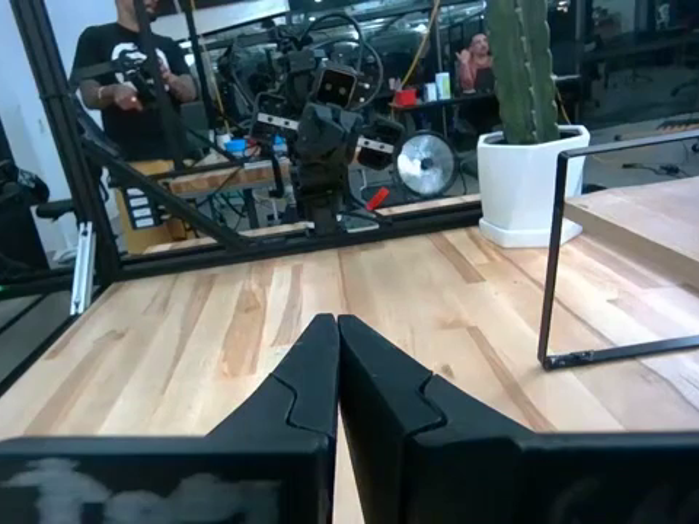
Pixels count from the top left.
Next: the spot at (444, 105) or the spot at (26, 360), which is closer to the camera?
The spot at (26, 360).
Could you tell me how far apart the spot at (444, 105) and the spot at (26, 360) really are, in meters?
Around 4.64 m.
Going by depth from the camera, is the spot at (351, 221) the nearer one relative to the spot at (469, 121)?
Yes.
